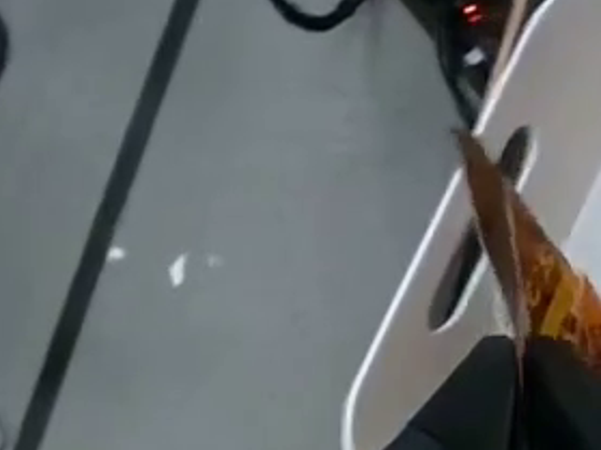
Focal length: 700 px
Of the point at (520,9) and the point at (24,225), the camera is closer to the point at (520,9).
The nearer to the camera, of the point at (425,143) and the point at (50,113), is the point at (425,143).
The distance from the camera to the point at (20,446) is 1.57 m.
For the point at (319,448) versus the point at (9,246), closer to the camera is the point at (319,448).
